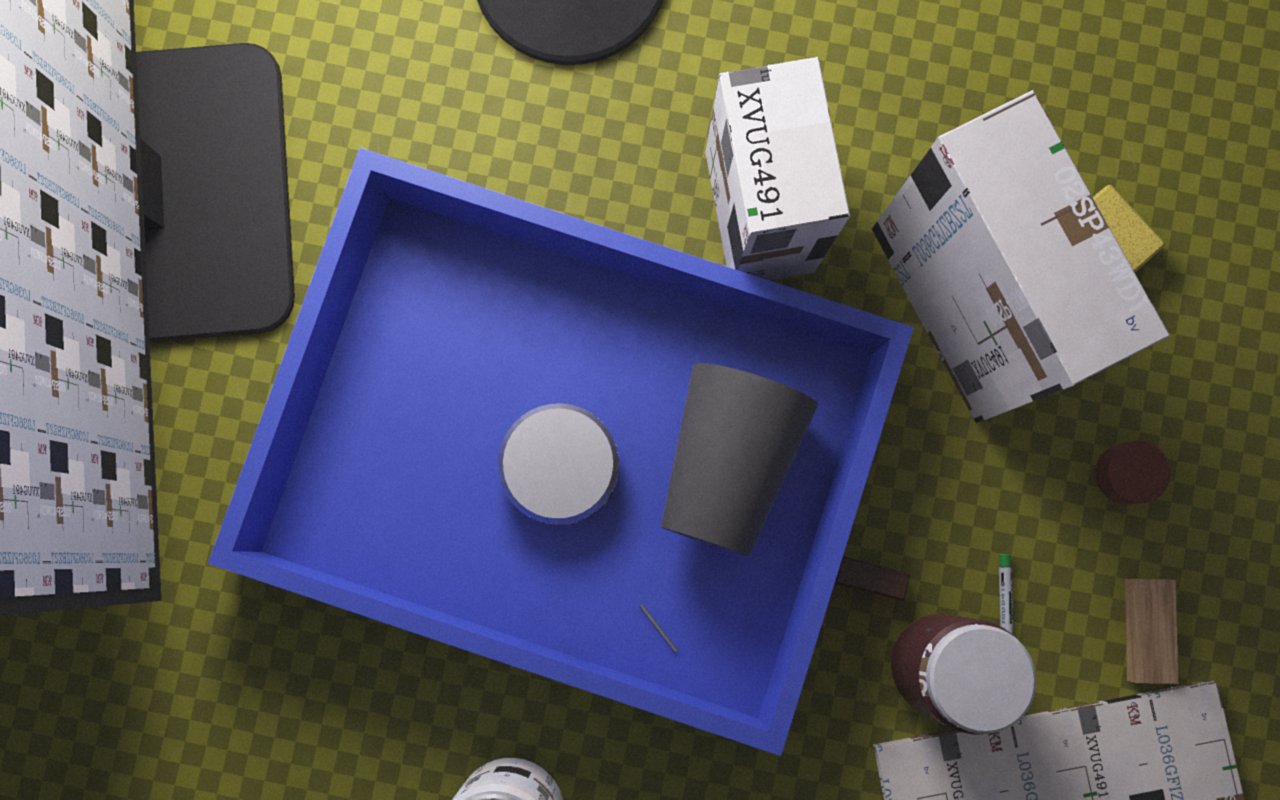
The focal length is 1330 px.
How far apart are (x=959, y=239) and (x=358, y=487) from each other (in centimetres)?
45.5

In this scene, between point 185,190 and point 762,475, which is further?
point 185,190

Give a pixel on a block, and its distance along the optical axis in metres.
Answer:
[1151,631], 0.943 metres

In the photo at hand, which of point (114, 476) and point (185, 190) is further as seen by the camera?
point (185, 190)

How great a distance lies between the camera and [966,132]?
0.776m

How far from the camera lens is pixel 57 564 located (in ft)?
2.378

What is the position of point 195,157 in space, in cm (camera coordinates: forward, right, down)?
(98.7, -32.9, -17.9)

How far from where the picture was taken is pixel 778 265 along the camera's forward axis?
3.078ft

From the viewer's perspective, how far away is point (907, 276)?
964 millimetres

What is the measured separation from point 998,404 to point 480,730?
0.428 meters

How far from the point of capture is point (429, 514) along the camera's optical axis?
3.162ft

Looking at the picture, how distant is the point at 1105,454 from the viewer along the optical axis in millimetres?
965

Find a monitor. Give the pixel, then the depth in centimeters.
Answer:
(97, 278), 81.7 centimeters

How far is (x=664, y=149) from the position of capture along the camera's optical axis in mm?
1000

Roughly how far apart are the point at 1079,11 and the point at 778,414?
0.409m

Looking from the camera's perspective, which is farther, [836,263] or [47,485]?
[836,263]

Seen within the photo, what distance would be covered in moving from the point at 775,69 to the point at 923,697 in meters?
0.410

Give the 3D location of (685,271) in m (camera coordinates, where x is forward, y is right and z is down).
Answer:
(0.912, 0.031, -0.088)

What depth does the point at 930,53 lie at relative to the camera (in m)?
1.010
